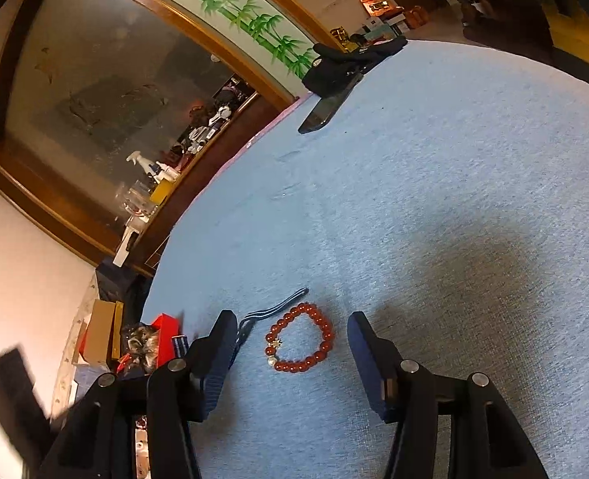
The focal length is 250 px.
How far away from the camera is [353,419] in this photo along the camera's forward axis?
11.6 cm

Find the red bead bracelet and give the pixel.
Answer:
(299, 339)

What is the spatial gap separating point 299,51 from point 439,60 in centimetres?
64.6

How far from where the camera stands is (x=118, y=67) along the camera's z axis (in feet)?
2.11

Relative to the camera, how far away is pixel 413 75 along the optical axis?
0.906ft

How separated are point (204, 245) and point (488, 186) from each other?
453 mm

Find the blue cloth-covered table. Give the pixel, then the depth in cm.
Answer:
(439, 180), 16.6 cm

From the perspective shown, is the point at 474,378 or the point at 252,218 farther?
the point at 252,218

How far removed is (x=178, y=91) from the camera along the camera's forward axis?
77.7 cm

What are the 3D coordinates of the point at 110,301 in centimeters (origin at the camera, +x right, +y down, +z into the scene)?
(-120.2, 39.0, 129.5)

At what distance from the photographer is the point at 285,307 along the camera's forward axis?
0.703 ft

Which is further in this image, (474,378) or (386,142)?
(386,142)

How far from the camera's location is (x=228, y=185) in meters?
0.57

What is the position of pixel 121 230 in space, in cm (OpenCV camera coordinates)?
(-105.0, -6.8, 127.9)

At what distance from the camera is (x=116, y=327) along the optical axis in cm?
98.7

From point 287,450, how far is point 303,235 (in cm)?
19.4

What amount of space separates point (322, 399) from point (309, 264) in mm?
117

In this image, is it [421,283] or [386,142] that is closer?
[421,283]

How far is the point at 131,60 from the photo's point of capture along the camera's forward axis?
64.0 cm
